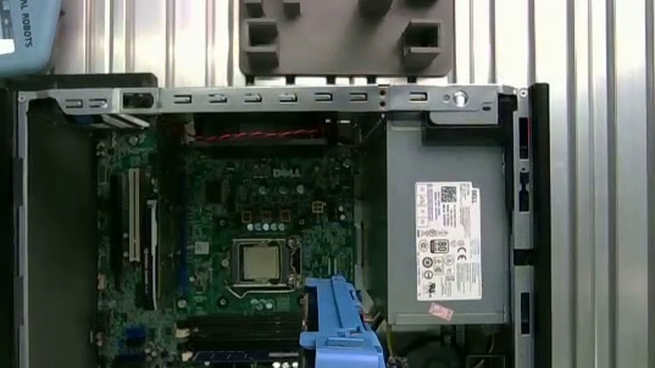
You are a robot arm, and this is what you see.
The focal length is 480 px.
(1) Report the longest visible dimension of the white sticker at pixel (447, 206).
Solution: 77 mm
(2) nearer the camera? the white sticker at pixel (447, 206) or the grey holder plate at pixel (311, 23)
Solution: The white sticker
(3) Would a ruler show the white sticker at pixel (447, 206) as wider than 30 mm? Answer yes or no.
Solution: Yes
